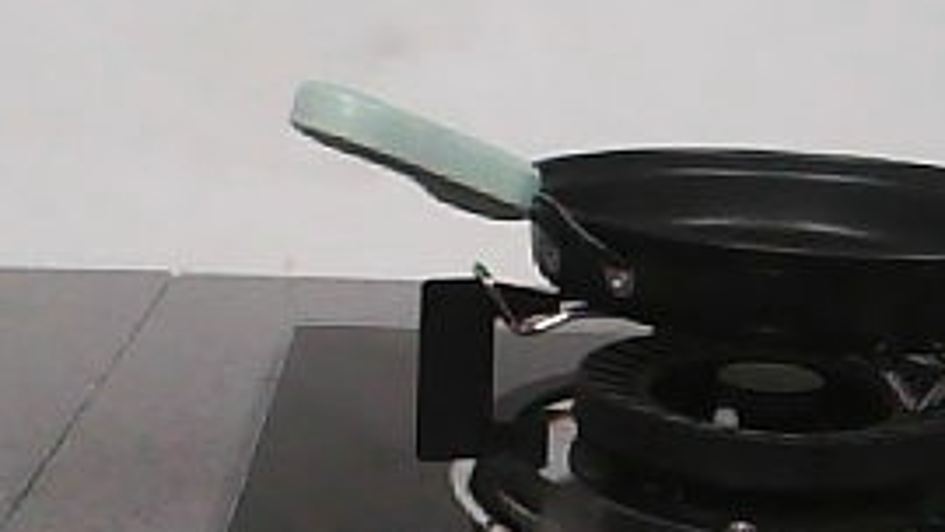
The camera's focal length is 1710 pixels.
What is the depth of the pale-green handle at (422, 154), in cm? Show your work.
Actual span: about 6.2 cm
Edge pixels: (295, 101), (534, 201)
Span in the image = sqrt((534 - 295)^2 + (201 - 101)^2) = 259 px
Distance from the camera = focal length * actual span / span in the image = 1710 * 6.2 / 259 = 40.9 cm
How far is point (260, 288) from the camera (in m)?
0.72
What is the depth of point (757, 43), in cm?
73.0
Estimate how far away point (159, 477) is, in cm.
49.6
